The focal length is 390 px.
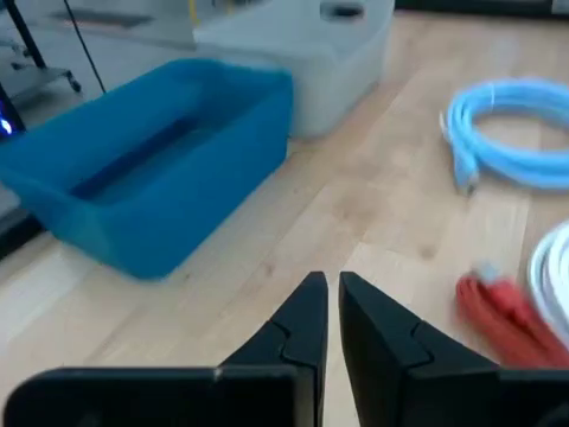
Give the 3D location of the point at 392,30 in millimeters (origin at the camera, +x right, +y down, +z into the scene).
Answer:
(165, -278, 579)

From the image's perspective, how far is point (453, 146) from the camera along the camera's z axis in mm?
302

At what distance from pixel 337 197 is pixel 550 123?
0.222 metres

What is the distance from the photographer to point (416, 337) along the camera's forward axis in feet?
0.218

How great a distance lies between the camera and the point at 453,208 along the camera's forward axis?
26.9cm

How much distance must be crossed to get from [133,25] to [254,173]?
419.6cm

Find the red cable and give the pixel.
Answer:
(505,314)

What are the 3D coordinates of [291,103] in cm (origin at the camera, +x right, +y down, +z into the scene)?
(0.5, -8.6, 30.2)

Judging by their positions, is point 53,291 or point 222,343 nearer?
point 222,343

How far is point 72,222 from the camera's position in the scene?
0.219 meters

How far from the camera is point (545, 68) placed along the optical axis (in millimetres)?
436

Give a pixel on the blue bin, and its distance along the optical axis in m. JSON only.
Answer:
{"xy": [149, 166], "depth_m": 0.332}

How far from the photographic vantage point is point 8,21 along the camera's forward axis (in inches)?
129.63

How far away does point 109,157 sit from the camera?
31.1 centimetres

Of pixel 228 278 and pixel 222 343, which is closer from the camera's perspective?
pixel 222 343

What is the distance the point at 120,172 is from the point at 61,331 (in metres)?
0.143

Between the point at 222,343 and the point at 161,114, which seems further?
the point at 161,114

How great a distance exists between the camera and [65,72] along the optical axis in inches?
104.64

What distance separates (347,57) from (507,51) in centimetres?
28.4
